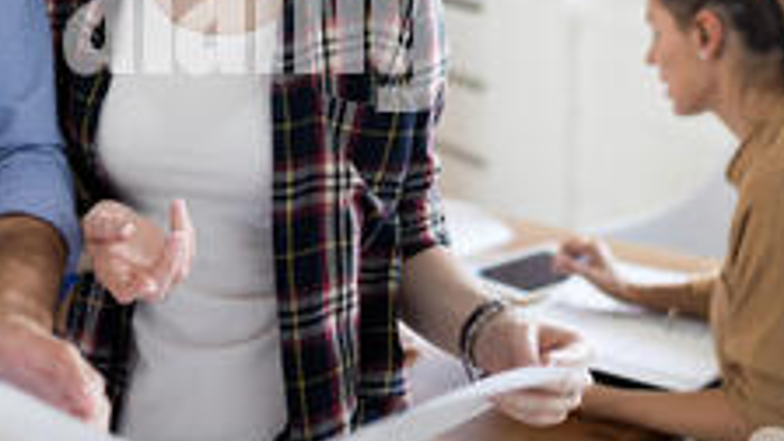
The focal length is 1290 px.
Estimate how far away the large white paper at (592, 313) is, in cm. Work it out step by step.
Endpoints: (487, 284), (710, 332)
Real size ≈ 33.5 cm
Size in the image = √((710 − 487)² + (332 − 284)²) = 228 px
Distance = focal length × real size / size in the image = 1290 × 33.5 / 228 = 189.5 cm
